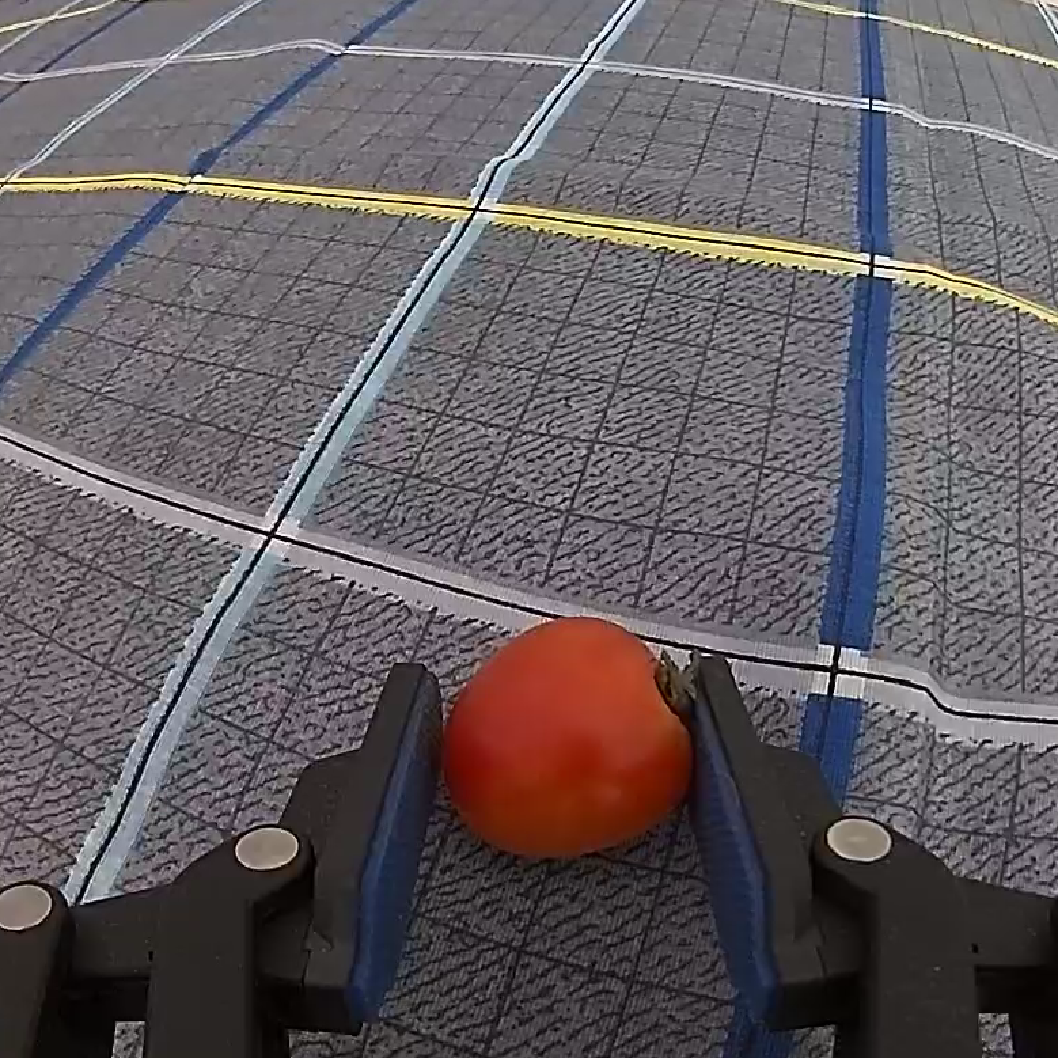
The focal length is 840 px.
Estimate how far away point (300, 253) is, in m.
0.210
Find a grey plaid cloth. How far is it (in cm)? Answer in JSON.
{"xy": [696, 232], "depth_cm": 20.6}
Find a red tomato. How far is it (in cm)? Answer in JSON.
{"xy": [569, 738], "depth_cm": 9.8}
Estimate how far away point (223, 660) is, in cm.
13.5
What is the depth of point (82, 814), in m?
0.117
